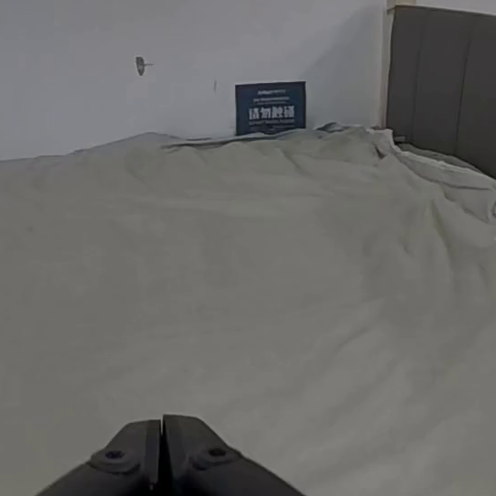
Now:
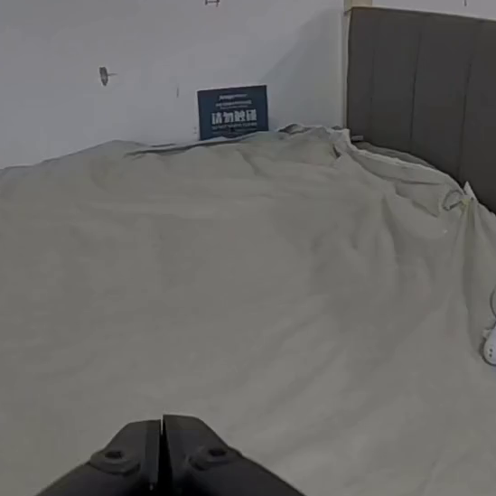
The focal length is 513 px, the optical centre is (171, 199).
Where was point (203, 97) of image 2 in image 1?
[241, 91]
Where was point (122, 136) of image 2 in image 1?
[156, 129]
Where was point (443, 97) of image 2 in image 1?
[492, 100]
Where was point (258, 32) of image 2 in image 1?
[299, 27]
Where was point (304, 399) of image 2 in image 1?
[365, 411]
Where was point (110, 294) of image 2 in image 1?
[154, 293]
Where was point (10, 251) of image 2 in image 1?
[44, 244]
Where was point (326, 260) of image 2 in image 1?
[378, 264]
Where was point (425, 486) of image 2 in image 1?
out of view
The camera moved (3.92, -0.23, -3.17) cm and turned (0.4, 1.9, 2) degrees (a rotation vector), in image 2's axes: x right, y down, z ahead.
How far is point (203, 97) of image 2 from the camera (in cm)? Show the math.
In image 1: (241, 91)
Lens distortion: small
With the camera's turn undone = (241, 91) rotated by (-0.4, -1.9, -2) degrees = (220, 93)
Shift in x = 220 - 203 = 17 px
Pixels from centre = 220 - 171 = 49 px
Depth = (focal length * move right - pixels from centre * move ahead) / shift = (513 * 3.92 - 49 * (-3.17)) / 17 = (2010.96 - (-155.33)) / 17 = 2166.29 / 17 = 127.4 cm
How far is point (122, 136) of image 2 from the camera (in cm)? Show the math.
In image 1: (156, 129)
Lens distortion: small
With the camera's turn undone = (156, 129) rotated by (-0.4, -1.9, -2) degrees = (137, 133)
Shift in x = 137 - 122 = 15 px
Pixels from centre = 137 - 171 = -34 px
Depth = (focal length * move right - pixels from centre * move ahead) / shift = (513 * 3.92 - (-34) * (-3.17)) / 15 = (2010.96 - 107.78) / 15 = 1903.18 / 15 = 126.9 cm
